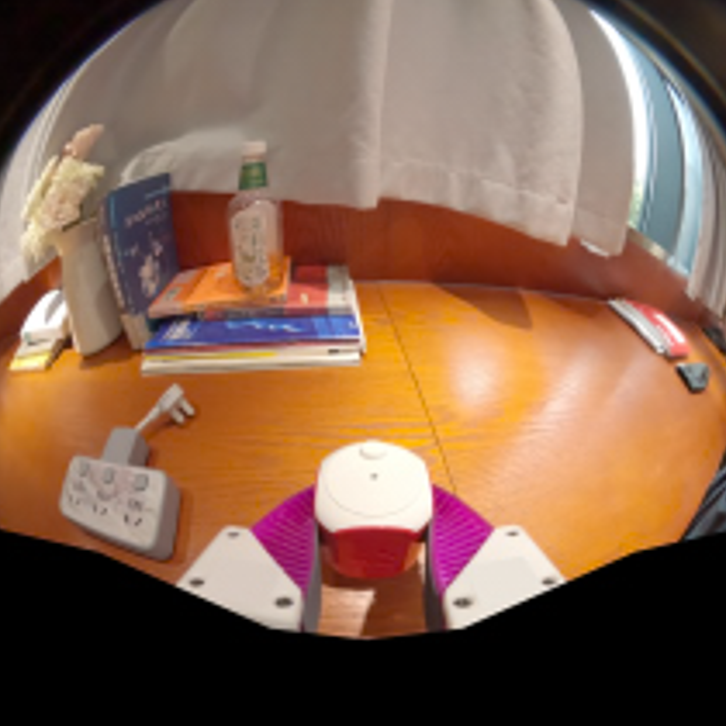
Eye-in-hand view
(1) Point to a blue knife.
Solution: not in this picture
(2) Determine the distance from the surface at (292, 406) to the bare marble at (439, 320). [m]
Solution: not in this picture
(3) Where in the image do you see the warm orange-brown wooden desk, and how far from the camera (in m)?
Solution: (464, 378), 0.347 metres
